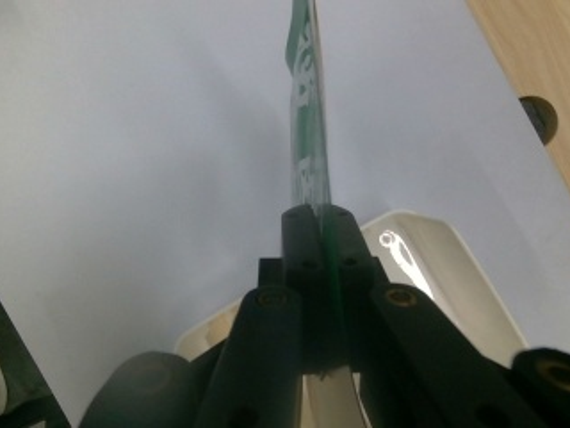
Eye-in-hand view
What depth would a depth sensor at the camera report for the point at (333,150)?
0.346 m
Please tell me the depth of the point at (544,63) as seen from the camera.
0.356 m
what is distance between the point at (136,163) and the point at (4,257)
0.158 m
